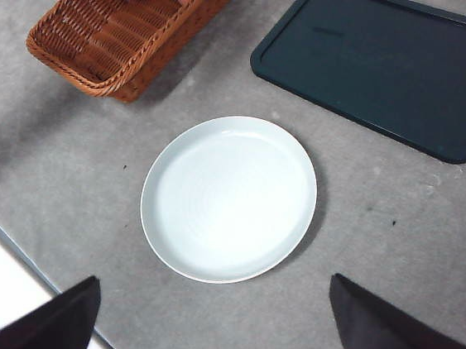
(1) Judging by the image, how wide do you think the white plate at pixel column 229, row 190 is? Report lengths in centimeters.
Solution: Roughly 18.5 centimeters
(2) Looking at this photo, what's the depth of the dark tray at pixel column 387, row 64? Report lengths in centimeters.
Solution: Roughly 40.6 centimeters
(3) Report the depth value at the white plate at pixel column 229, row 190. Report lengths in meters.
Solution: Roughly 0.399 meters
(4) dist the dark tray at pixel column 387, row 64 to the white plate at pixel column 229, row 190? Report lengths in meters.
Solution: Roughly 0.220 meters
